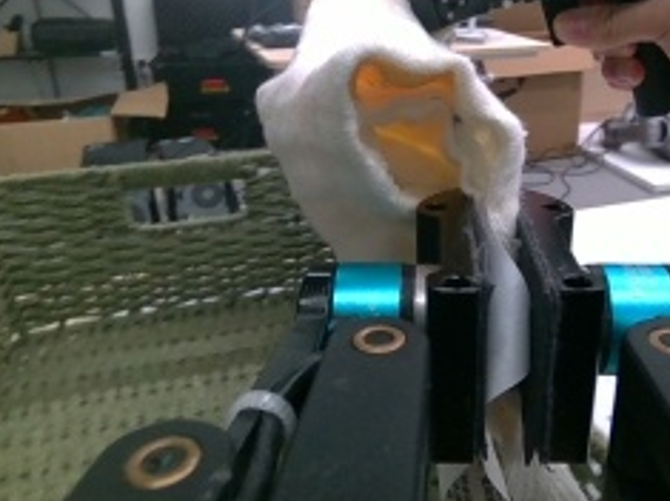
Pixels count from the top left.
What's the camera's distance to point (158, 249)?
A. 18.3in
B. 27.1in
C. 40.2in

A

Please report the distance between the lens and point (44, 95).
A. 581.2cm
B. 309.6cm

B

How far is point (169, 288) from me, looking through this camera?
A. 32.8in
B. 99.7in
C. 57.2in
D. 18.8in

D

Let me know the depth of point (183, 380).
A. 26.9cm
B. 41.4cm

B

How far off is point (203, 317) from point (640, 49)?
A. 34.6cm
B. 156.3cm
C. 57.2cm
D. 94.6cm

A

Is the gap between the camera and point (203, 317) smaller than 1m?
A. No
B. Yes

B

